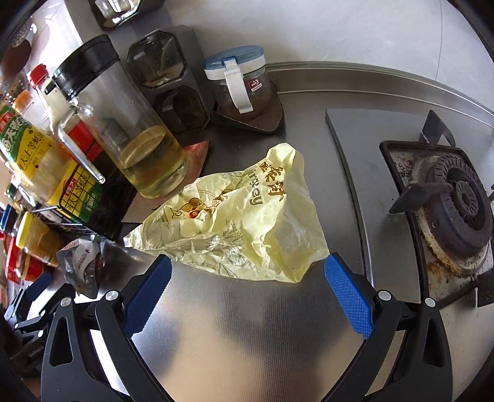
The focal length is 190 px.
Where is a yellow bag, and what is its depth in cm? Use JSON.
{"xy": [241, 223], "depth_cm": 12.3}
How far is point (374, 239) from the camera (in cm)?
13.0
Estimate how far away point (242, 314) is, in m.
0.13
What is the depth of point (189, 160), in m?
0.22
